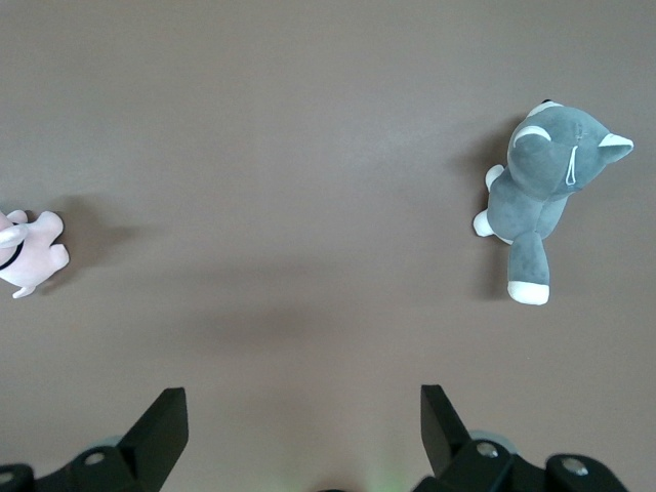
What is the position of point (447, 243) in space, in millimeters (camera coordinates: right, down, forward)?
(188, -7, 638)

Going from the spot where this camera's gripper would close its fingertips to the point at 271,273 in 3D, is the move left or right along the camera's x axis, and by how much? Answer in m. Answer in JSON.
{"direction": "left", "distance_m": 0.086}

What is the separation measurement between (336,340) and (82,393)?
45.9 cm

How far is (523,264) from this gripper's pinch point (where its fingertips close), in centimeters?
46.1

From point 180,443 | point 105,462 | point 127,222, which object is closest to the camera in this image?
point 105,462

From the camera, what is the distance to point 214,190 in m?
0.636

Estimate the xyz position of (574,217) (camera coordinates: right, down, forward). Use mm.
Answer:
(389, -48, 627)

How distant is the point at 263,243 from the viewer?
0.646 metres

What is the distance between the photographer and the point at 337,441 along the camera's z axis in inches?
27.29

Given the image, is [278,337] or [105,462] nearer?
[105,462]

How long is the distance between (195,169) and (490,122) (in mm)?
469

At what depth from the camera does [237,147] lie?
62.5 centimetres

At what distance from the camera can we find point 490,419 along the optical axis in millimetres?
680

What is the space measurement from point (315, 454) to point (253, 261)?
36.0 centimetres

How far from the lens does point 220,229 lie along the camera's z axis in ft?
2.114

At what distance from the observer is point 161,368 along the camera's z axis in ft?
2.237

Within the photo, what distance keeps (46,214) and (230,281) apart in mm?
306

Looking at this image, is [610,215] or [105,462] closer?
[105,462]

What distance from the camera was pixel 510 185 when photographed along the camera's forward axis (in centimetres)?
54.5

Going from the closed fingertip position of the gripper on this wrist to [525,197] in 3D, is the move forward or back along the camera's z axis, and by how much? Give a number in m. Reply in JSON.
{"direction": "forward", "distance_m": 0.367}

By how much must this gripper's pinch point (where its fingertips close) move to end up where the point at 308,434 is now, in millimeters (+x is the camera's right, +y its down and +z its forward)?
(-28, 267, 529)

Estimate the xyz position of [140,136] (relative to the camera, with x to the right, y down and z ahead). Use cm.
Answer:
(-30.1, -17.6, 62.6)

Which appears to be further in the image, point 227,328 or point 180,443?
point 227,328

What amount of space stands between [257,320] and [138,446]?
1.835ft

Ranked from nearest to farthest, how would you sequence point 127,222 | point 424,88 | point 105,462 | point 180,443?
point 105,462
point 180,443
point 424,88
point 127,222

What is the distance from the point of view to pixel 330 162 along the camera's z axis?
24.60 inches

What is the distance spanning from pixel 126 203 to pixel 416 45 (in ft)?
1.707
